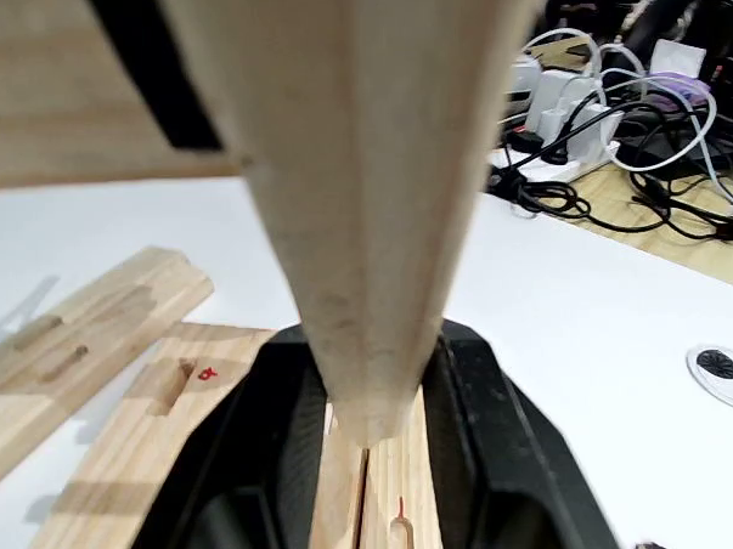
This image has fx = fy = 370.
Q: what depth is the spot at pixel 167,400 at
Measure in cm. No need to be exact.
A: 21
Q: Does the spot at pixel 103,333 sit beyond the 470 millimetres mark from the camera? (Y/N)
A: N
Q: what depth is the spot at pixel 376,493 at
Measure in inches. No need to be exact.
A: 7
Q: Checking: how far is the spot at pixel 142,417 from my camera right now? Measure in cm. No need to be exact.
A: 20
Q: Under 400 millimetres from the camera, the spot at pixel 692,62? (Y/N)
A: N
